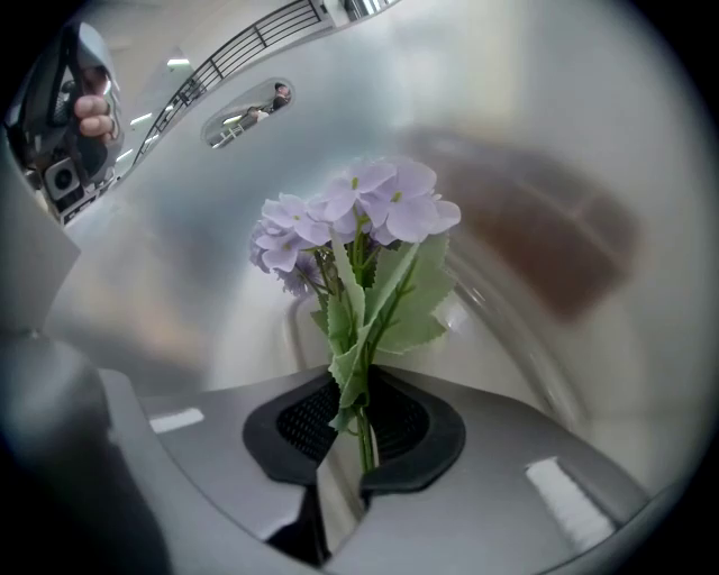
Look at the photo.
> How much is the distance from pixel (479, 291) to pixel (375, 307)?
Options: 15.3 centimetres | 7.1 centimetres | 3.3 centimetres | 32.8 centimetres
15.3 centimetres
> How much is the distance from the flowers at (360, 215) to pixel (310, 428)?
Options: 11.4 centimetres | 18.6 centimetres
11.4 centimetres
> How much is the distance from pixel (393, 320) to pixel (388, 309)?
0.9 centimetres.
